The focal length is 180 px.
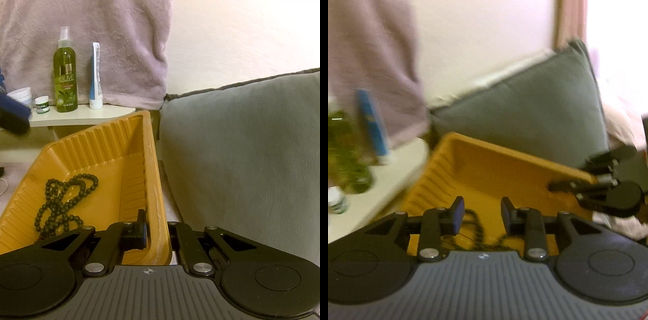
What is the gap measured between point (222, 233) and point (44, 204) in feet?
0.764

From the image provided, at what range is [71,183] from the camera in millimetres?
265

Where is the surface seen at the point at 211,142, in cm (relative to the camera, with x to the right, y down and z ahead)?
(6.6, -2.2, 22.7)

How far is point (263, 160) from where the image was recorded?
169mm

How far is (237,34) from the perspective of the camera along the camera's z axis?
36.4 centimetres

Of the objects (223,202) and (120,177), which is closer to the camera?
(223,202)

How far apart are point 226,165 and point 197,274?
168mm

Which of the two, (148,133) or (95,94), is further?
(95,94)

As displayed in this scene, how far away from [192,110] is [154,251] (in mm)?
233

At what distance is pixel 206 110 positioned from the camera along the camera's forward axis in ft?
0.820

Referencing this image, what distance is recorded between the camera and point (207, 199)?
0.221 meters

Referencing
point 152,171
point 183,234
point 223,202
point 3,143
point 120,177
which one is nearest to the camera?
point 183,234

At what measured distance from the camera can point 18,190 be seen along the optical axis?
0.586 ft

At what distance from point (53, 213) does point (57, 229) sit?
0.027m

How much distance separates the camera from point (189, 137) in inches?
10.34

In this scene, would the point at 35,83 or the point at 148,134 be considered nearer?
the point at 148,134

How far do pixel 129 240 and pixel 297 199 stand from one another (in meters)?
0.159

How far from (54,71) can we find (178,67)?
0.934 ft

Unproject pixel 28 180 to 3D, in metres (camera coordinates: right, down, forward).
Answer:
(-0.179, 0.026, 0.201)

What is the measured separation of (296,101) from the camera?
0.151 metres

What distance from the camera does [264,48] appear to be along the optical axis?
0.385m

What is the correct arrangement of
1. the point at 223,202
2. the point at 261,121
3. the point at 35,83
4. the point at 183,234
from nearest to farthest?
the point at 183,234, the point at 261,121, the point at 223,202, the point at 35,83

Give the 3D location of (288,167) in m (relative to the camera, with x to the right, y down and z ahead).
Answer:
(0.127, 0.006, 0.147)
